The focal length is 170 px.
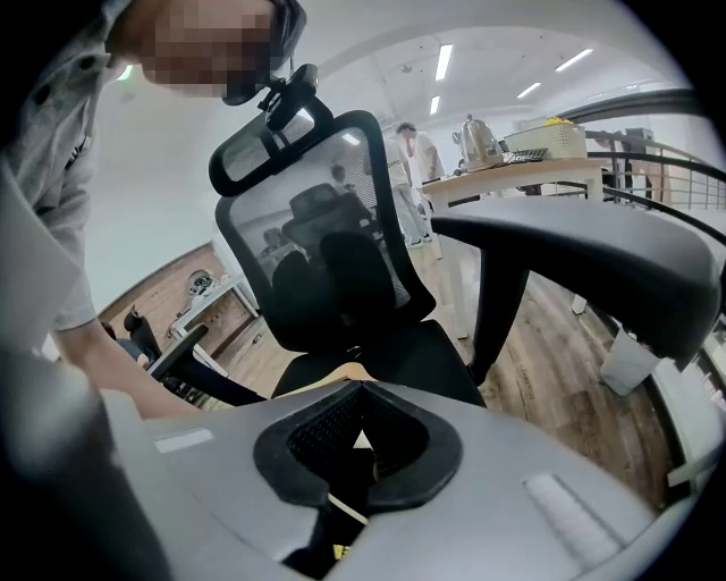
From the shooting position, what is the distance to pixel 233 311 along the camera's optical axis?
230.9cm

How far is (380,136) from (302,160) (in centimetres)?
19.0

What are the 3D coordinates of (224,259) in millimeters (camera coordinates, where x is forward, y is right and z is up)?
(2179, -2129, 565)

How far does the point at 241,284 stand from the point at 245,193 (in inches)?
101.34

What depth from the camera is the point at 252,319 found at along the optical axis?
101.59 inches

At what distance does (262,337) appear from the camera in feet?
6.210

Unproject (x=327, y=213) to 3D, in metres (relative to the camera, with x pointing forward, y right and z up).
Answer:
(0.372, -0.084, 0.191)

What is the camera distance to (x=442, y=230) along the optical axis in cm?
17.3

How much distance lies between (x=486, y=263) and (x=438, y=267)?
1583 mm

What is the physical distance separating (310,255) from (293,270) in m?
0.064

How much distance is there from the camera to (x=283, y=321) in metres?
0.471

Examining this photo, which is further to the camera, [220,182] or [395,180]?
[395,180]

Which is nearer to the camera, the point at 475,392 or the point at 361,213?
the point at 475,392

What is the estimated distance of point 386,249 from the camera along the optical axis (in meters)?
0.373

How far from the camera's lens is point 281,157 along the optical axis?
0.332 m

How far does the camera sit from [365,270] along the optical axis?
0.400m

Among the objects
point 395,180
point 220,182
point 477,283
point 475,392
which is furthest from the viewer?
point 395,180
